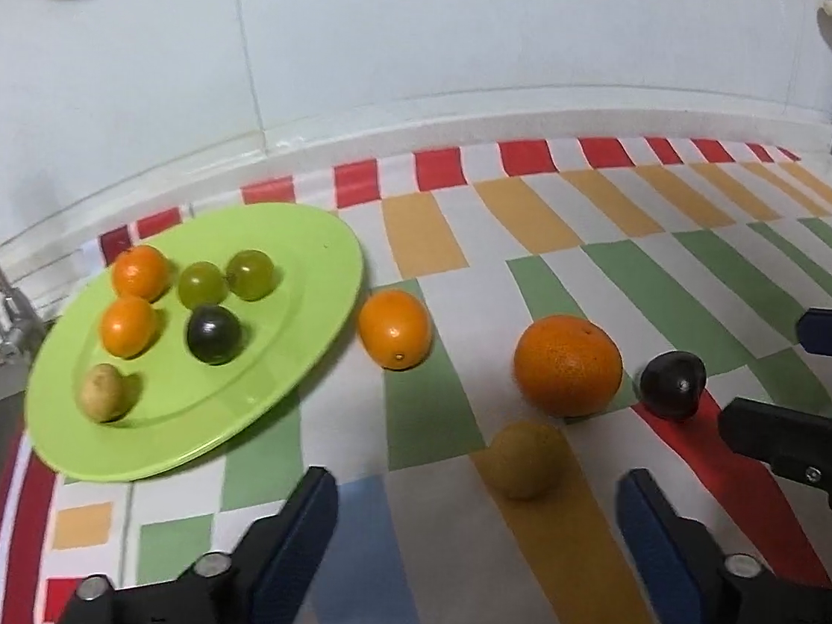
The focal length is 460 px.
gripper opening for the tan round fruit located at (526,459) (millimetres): 31
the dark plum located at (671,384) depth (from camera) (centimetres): 16
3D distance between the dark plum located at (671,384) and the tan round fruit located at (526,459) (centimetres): 7
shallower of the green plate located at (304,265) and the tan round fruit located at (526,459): tan round fruit
